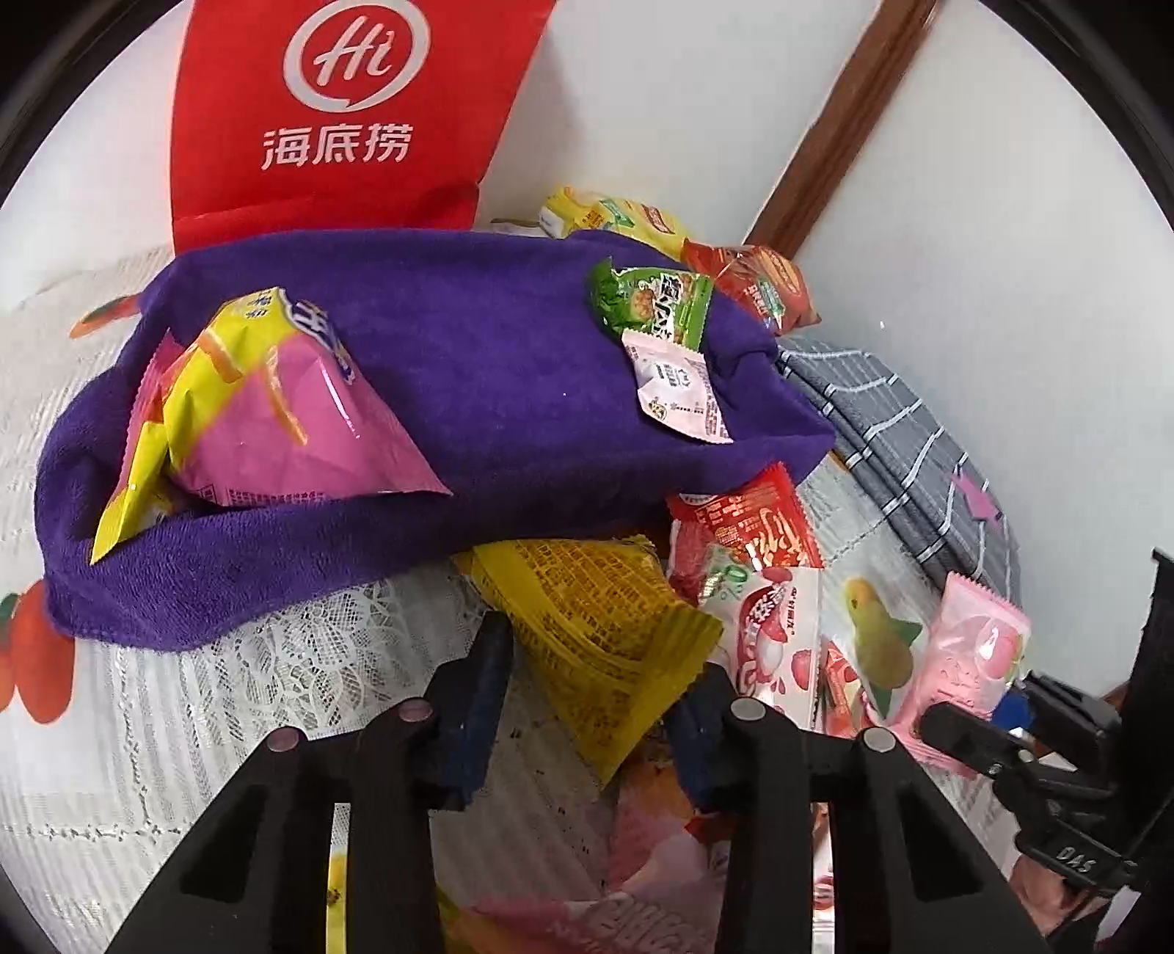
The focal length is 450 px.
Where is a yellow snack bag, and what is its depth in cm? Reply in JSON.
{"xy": [595, 624], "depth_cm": 10.1}
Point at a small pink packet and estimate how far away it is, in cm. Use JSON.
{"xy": [679, 386], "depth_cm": 21.8}
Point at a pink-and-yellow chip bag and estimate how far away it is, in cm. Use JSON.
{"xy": [257, 412], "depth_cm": 8.9}
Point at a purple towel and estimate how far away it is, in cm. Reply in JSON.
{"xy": [456, 412], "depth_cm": 18.2}
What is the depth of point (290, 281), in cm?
19.0
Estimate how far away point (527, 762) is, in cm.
11.3
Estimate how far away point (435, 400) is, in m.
0.182
